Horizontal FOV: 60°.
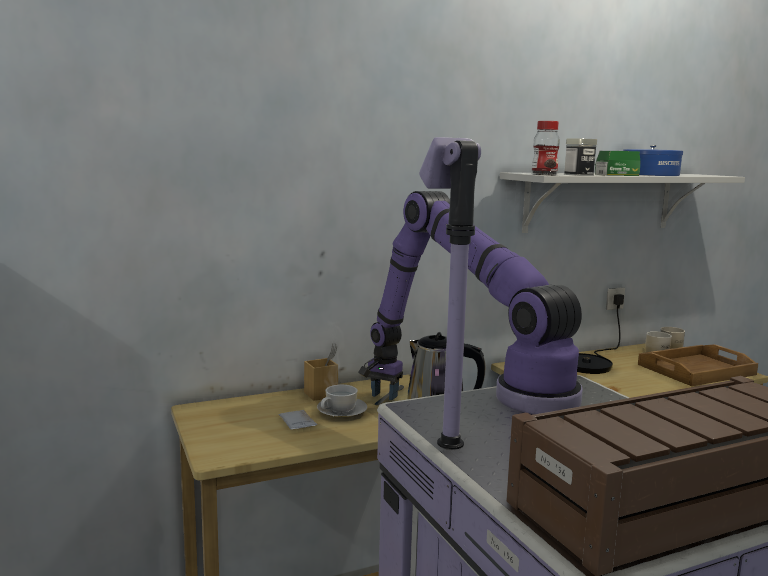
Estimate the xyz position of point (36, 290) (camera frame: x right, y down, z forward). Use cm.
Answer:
(-91.0, 0.7, 174.1)

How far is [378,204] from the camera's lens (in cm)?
209.6

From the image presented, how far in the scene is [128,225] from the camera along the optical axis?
1.802 metres

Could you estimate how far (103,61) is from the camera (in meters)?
1.700

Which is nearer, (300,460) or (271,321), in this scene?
(300,460)

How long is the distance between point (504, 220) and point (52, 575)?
69.85 inches

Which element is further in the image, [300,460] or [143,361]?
[143,361]

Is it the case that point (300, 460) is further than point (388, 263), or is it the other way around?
point (388, 263)

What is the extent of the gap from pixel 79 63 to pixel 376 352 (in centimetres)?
110.8

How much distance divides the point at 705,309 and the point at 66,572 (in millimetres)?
2556

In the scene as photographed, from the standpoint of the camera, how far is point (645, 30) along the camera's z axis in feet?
7.854

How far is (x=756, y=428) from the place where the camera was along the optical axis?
3.331 ft

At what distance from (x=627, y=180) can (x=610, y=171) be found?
64mm

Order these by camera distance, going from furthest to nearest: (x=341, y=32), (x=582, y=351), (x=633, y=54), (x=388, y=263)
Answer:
1. (x=582, y=351)
2. (x=633, y=54)
3. (x=388, y=263)
4. (x=341, y=32)

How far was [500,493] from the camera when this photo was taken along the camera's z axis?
3.597ft

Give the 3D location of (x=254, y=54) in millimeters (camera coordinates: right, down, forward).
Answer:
(-360, -650, 1850)

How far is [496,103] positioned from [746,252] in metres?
1.427

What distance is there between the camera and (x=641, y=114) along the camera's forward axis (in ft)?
8.081

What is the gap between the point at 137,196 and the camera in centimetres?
179.7

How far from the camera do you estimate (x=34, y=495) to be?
6.039 feet

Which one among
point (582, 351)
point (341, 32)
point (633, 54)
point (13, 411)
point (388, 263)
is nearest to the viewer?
point (13, 411)

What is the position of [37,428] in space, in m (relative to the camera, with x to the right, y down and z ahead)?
(-0.943, 0.382, 1.809)

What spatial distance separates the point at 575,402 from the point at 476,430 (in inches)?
10.06
